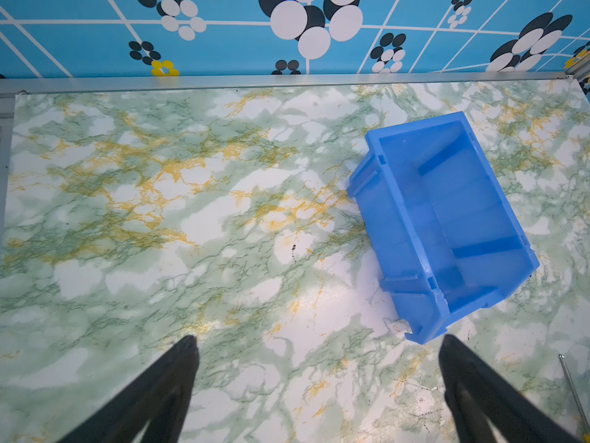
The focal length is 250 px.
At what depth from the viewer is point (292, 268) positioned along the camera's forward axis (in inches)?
13.49

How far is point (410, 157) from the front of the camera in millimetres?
376

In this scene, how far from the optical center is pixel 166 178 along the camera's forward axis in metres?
0.342

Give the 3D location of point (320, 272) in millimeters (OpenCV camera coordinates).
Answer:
(38, 66, 347)

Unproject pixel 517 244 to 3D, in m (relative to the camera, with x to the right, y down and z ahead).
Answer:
(0.273, 0.027, 0.287)

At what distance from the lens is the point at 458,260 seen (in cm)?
37.7

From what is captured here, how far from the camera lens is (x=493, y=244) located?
0.316m

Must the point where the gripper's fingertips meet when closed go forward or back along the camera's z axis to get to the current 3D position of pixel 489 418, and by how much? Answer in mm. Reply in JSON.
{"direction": "back", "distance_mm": 31}

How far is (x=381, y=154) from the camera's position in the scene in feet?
0.907

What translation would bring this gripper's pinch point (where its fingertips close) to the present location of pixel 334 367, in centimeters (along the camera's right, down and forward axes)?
(4.5, 12.9, 22.7)

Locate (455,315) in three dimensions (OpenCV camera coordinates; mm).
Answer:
(206, 112, 307)

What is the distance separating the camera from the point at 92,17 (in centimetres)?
30.7

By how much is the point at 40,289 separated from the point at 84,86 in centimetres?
25.8

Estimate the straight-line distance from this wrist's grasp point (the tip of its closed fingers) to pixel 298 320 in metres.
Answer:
0.244

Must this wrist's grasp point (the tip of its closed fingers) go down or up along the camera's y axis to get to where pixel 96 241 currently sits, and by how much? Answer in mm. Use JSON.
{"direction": "up", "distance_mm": 24}

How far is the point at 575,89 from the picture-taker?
0.555 meters

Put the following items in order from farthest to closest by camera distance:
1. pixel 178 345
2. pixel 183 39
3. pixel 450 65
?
1. pixel 450 65
2. pixel 183 39
3. pixel 178 345

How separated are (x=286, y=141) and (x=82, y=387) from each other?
363 millimetres

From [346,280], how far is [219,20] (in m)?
0.382

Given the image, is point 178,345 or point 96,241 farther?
point 96,241

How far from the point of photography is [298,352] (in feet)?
1.053

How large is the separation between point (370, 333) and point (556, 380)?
0.312 metres

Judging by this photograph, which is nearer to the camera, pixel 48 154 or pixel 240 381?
pixel 240 381

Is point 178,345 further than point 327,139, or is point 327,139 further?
point 327,139

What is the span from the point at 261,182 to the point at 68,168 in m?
0.238

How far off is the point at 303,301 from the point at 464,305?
0.689 ft

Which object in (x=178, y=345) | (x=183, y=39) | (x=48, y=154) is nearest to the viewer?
(x=178, y=345)
